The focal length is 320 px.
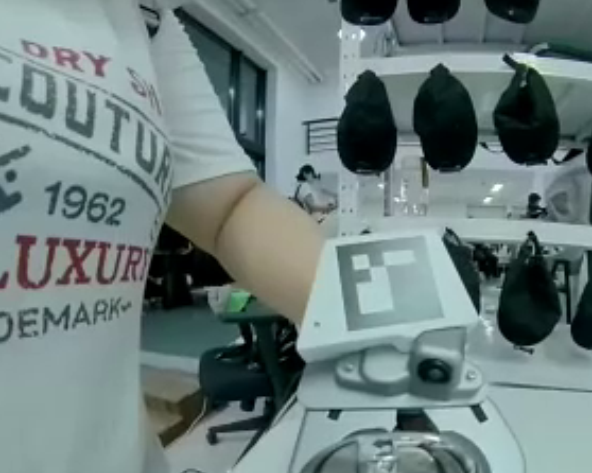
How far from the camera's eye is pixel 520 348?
27.21 inches

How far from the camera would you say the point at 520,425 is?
251mm

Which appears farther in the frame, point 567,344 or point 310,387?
point 567,344

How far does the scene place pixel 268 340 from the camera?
1286 mm

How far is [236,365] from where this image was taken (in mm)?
1421

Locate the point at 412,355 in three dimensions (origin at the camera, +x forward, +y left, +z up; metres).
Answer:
(0.129, -0.051, -0.052)

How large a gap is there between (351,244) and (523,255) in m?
0.63

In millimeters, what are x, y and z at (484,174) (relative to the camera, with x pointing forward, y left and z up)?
(4583, -2876, 1119)

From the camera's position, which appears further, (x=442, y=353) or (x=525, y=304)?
(x=525, y=304)

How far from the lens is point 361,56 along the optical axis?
0.82m

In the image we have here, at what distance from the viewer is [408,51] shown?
1.29 m

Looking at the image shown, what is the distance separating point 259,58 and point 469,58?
5632 mm

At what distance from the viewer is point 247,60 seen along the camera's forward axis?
565.5 centimetres

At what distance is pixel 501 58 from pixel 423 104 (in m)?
0.24

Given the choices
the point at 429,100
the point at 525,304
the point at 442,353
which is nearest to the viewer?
the point at 442,353

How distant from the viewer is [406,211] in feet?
2.54

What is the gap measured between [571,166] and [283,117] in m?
5.64

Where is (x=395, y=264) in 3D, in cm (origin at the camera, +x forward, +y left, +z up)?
(15.8, -5.0, -1.3)

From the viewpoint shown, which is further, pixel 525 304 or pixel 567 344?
pixel 567 344

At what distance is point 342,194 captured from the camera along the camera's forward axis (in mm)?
825

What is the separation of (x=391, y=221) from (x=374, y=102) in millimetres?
278

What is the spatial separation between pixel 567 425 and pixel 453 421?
280mm

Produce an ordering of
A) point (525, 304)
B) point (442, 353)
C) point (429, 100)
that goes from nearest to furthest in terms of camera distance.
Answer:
1. point (442, 353)
2. point (525, 304)
3. point (429, 100)
